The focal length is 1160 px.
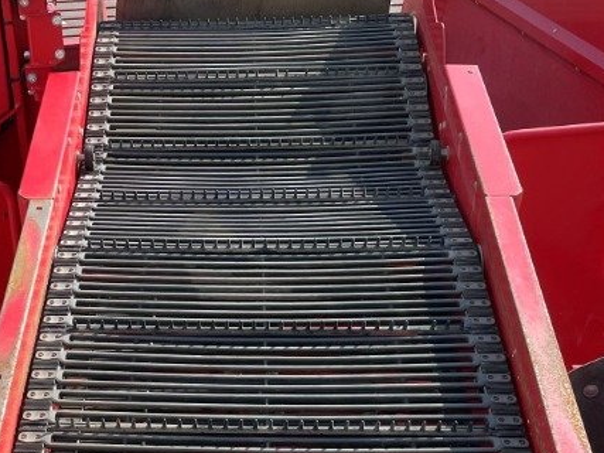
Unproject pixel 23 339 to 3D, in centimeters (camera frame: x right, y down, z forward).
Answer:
(-105, 42, 430)

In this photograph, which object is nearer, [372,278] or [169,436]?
[169,436]

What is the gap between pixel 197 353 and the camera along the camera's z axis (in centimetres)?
460

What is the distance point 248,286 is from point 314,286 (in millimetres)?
283

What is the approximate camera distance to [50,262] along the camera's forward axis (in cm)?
493

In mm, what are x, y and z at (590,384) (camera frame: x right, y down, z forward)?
(1173, 656, 4947)

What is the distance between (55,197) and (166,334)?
2.81 feet

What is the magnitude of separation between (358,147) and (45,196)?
1784mm

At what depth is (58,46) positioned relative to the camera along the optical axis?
19.2 feet

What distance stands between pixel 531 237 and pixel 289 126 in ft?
4.41

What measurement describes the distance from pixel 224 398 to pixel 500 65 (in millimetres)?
3941

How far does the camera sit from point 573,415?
13.0ft

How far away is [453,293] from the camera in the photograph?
494 cm

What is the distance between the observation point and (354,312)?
15.9ft

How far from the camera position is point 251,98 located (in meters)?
6.36

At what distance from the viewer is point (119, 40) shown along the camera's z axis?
6763 millimetres

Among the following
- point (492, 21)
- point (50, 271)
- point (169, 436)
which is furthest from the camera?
point (492, 21)

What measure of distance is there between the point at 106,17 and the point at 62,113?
184cm

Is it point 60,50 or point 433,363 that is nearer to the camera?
point 433,363

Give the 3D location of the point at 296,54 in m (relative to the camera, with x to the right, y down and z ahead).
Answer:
(-0.04, -0.95, 6.67)

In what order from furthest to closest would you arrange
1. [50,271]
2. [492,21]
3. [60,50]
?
[492,21]
[60,50]
[50,271]

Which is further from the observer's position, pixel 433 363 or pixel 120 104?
pixel 120 104

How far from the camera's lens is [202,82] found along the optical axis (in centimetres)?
643
